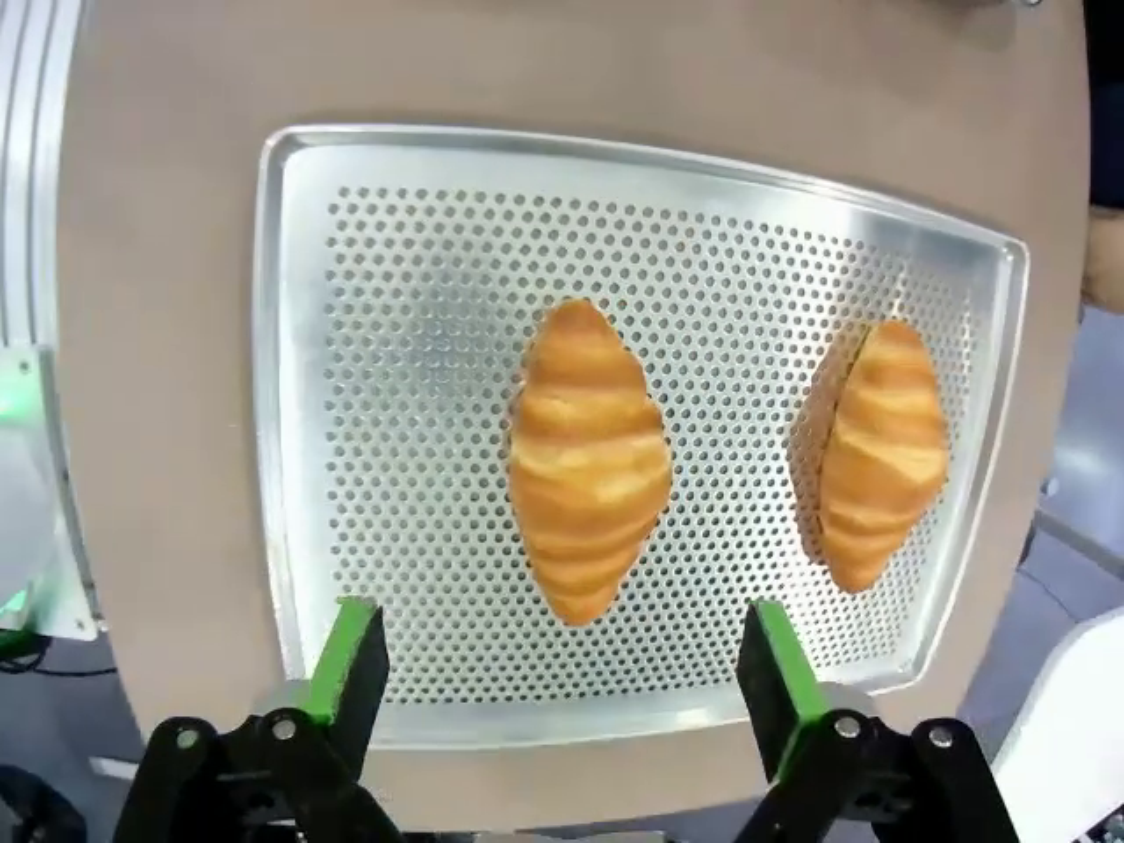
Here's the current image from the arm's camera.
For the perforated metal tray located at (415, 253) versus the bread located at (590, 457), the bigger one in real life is the perforated metal tray.
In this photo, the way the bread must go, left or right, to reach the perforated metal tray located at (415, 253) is left.
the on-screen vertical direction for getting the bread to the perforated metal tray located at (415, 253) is up
